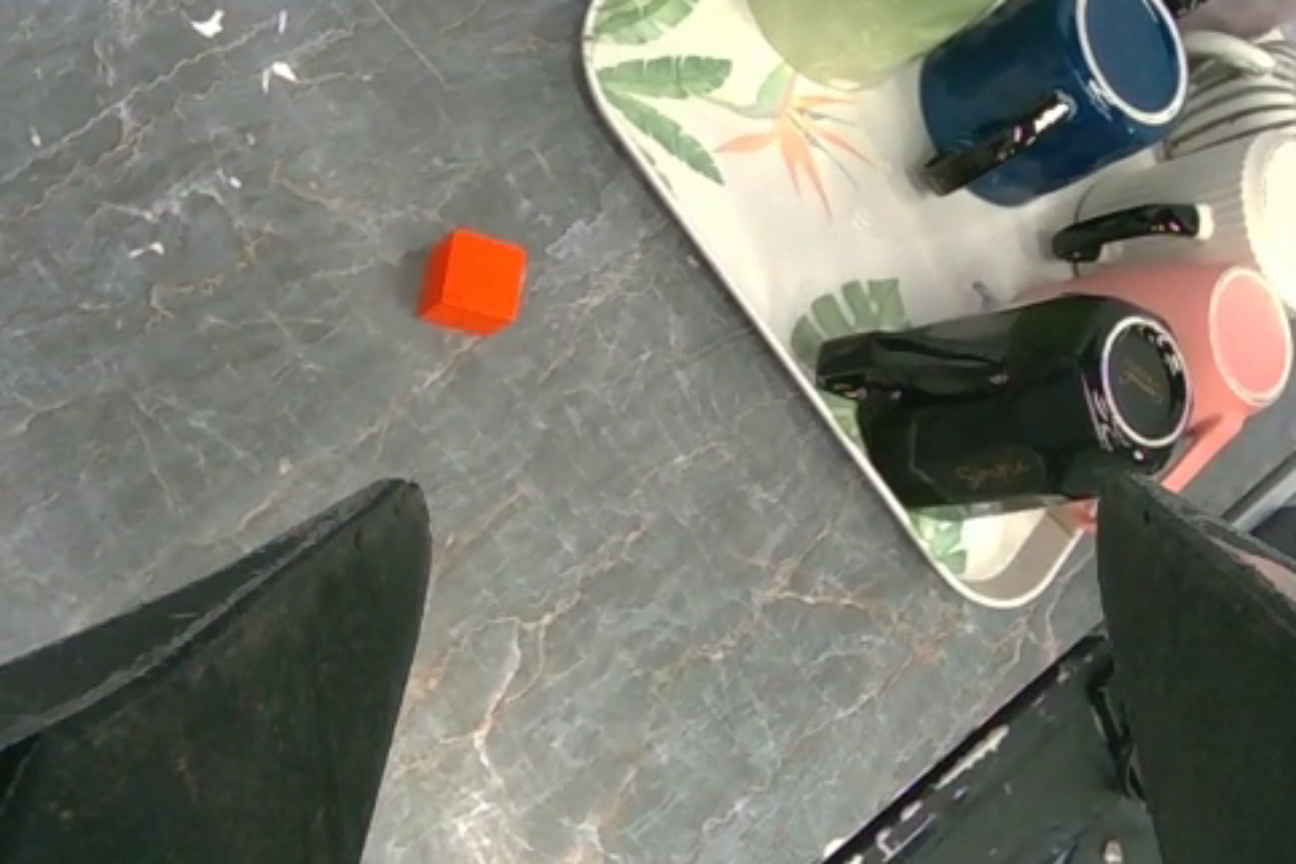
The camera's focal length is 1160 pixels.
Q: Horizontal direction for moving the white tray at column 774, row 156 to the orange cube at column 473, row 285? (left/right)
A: left
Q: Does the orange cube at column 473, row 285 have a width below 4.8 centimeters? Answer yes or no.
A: yes
